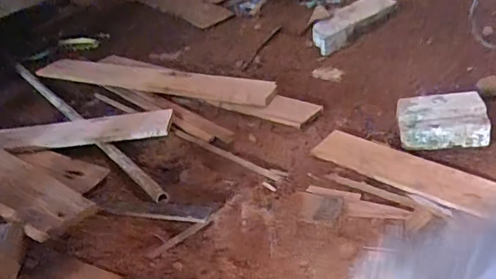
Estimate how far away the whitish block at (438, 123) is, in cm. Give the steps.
Opposite edges: (398, 126), (489, 117)
Actual size ≈ 18.9 cm
Size in pixels = √((489 - 398)² + (126 - 117)²) = 91 px
Focal length ≈ 490 px
Distance from the camera = focal length × actual size / size in pixels = 490 × 18.9 / 91 = 101.8 cm
